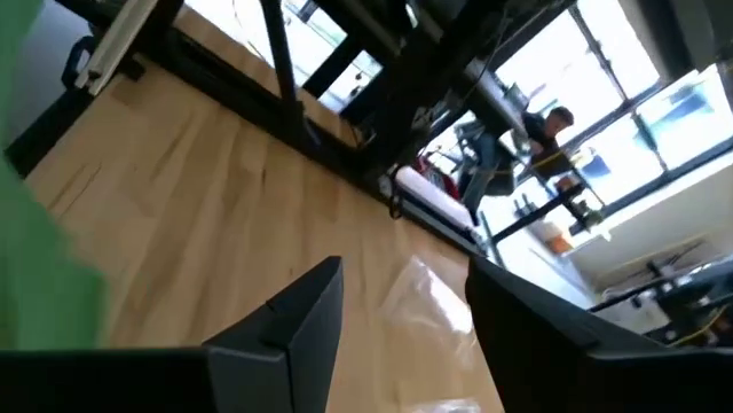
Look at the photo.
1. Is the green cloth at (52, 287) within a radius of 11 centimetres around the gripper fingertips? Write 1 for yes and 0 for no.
0
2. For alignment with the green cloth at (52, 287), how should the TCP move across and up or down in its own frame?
left 23.5 centimetres, down 8.6 centimetres
